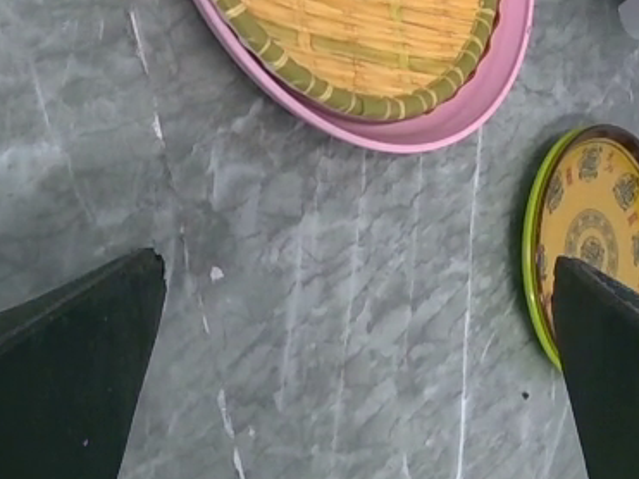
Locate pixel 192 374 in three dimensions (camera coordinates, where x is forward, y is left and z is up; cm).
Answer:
(24.6, 4.4, -4.7)

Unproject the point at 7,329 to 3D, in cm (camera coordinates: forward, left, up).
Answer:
(10.2, 4.4, -1.3)

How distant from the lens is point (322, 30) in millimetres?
251

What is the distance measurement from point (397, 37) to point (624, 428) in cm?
21.1

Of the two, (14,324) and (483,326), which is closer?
(14,324)

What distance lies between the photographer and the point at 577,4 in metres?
0.398

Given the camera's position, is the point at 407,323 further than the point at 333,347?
Yes

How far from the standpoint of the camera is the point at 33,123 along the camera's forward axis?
21.4cm

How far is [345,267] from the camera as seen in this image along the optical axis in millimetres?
287

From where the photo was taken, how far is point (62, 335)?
109 millimetres

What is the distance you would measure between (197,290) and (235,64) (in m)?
0.085

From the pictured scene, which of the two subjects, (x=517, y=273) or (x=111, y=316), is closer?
(x=111, y=316)

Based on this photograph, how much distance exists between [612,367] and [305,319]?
0.579 ft

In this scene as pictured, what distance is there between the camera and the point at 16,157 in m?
0.212

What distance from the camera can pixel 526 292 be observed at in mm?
340

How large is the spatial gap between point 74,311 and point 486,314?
262 millimetres

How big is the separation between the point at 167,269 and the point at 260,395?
61 mm

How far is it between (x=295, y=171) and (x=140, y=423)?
0.354 feet

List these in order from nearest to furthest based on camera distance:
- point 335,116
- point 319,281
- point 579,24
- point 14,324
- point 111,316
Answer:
point 14,324, point 111,316, point 335,116, point 319,281, point 579,24

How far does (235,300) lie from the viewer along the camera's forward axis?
25.6 cm

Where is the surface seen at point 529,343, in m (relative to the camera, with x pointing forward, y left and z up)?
(0.363, -0.115, -0.057)

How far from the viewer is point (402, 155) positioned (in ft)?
1.009

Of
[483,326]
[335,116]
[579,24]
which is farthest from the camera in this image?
[579,24]
